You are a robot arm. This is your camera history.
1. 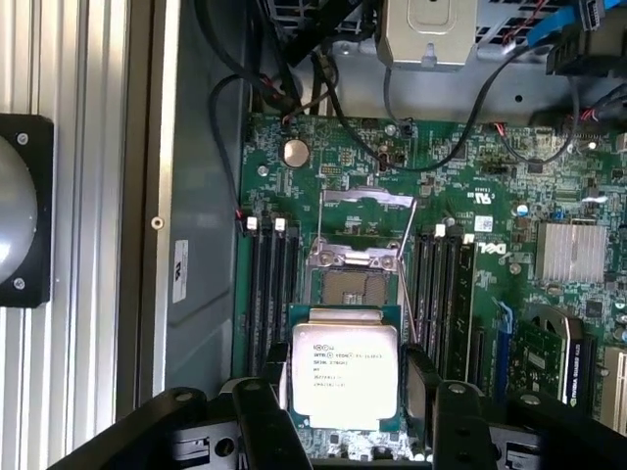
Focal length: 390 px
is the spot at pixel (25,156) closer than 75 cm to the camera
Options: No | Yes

Yes

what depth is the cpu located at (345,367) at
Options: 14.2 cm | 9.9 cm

14.2 cm

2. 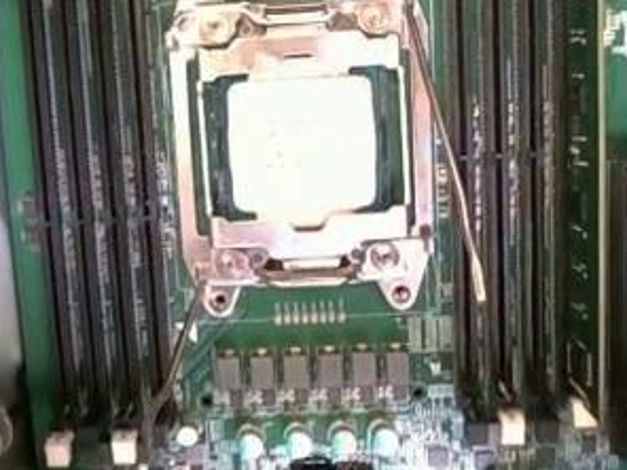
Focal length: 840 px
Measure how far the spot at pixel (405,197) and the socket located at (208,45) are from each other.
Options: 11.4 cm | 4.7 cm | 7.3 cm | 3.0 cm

7.3 cm

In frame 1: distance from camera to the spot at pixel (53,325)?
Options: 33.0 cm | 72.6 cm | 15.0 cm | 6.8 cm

33.0 cm

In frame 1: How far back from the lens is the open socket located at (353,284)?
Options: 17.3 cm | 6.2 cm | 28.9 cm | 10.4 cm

28.9 cm

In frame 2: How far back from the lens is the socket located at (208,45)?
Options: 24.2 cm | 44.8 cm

24.2 cm

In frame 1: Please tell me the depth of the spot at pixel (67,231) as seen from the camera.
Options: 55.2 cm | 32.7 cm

32.7 cm

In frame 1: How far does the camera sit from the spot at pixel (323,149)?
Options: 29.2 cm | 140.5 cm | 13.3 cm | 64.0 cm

29.2 cm

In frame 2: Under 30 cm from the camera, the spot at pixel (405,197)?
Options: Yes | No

Yes

